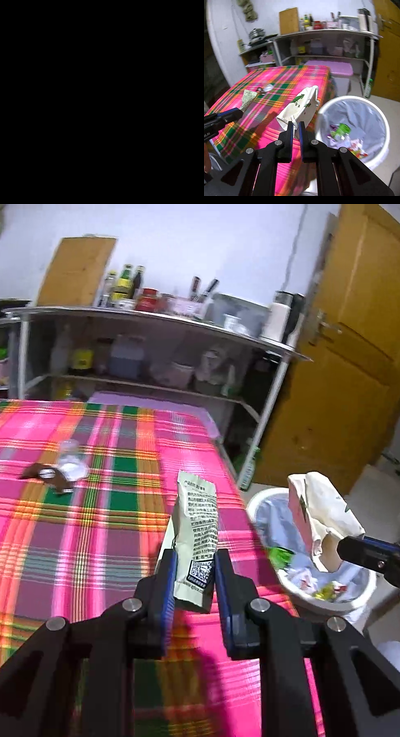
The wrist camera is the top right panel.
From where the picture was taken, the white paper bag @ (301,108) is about 14.1 cm away.
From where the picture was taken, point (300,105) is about 14.7 cm away.
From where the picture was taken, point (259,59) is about 121.5 cm away.
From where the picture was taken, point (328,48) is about 101.0 cm away.
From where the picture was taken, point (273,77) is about 46.5 cm away.
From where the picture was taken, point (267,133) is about 21.2 cm away.
